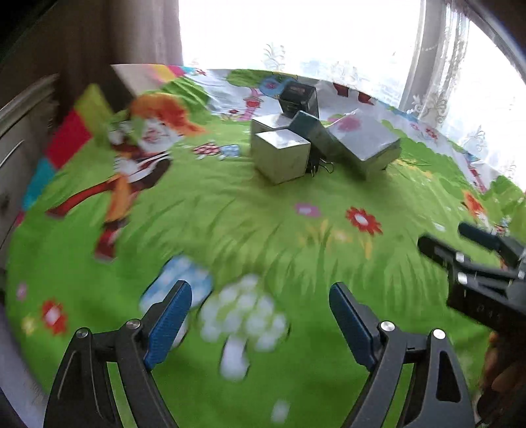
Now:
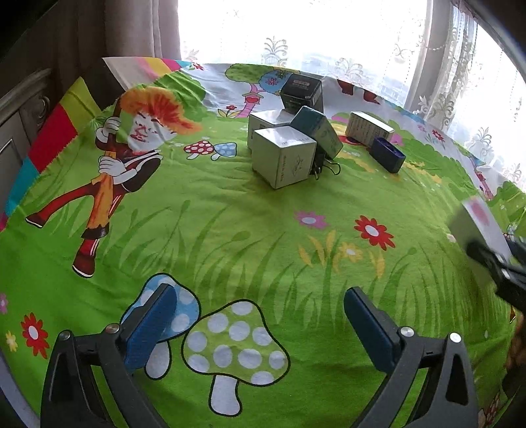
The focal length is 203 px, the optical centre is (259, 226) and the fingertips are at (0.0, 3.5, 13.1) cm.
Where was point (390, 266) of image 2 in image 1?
[378, 250]
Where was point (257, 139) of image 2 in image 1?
[258, 141]
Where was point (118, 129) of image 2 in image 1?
[130, 133]
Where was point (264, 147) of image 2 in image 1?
[264, 148]
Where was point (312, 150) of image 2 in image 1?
[307, 151]
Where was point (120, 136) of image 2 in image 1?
[132, 139]
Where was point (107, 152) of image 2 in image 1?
[121, 153]
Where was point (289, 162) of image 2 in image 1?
[287, 161]
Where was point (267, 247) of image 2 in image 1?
[269, 232]
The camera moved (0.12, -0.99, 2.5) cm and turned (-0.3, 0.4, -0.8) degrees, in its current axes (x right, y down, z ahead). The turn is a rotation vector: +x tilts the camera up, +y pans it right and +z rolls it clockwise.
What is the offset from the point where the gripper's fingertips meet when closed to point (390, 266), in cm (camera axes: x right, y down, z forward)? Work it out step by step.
Match in image 1: (378, 250)
Lens distortion: too large to triangulate
Depth ≈ 13.5 cm
Right of the camera ≈ 10.5 cm
Down from the camera ≈ 3.2 cm
Offset = (right, down, depth) − fingertips = (10.5, 3.2, 13.5) − (0.0, 3.5, 13.1) = (10.5, -0.3, 0.4) cm
Is that point where the fingertips would close? no
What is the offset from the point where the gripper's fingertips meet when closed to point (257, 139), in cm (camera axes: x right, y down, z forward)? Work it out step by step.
Match in image 1: (258, 141)
Lens distortion: small
With the camera's turn undone = (258, 141) rotated by (0.3, -0.4, 0.8) degrees = (258, 140)
Shift in x = 258 − 257 = 1 px, too small to triangulate
Depth ≈ 17.1 cm
Right of the camera ≈ -0.1 cm
Down from the camera ≈ -7.8 cm
Offset = (right, down, depth) − fingertips = (-0.1, -7.8, 17.1) − (0.0, 3.5, 13.1) = (-0.1, -11.3, 4.0) cm
Is that point where the fingertips would close? no
